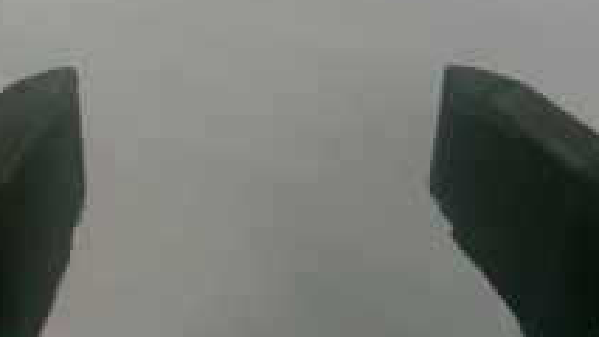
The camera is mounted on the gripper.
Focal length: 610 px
1. Estimate the distance that separates the surface at column 381, row 192 and the surface at column 279, row 37. (in centimetres) A rough figure will do.
5 centimeters
2. Has the surface at column 347, row 32 got more than 30 centimeters of space between it and the camera?
(A) No
(B) Yes
A
3. From the camera, how far is the surface at column 139, row 136?
(A) 16 centimeters
(B) 33 centimeters
A
4. What is the depth value of the surface at column 321, row 37?
(A) 10 centimeters
(B) 17 centimeters
B
5. Taking depth into account, what's the distance between the surface at column 139, row 136 and the surface at column 347, row 32?
(A) 7 centimeters
(B) 13 centimeters
(C) 57 centimeters
(D) 28 centimeters
A
6. how far away is the surface at column 206, row 181 from the camera in this shot
(A) 15 centimeters
(B) 23 centimeters
A
7. From the camera, how far is the surface at column 381, row 192?
(A) 22 centimeters
(B) 15 centimeters
B
